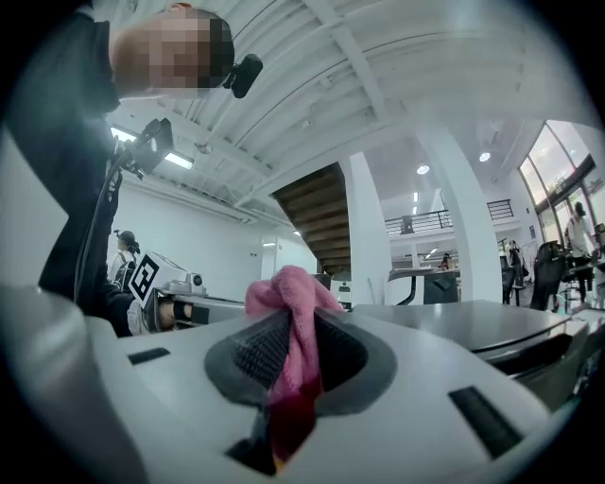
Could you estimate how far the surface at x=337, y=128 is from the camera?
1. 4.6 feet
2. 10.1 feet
1
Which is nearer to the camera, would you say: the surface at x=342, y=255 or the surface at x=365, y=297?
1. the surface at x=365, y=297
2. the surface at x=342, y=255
1
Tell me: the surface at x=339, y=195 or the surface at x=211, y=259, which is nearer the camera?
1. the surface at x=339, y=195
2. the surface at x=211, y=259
1
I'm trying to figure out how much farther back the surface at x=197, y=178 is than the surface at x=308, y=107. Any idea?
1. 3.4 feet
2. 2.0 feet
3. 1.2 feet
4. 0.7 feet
1
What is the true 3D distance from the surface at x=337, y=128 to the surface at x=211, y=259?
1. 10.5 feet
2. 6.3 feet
1
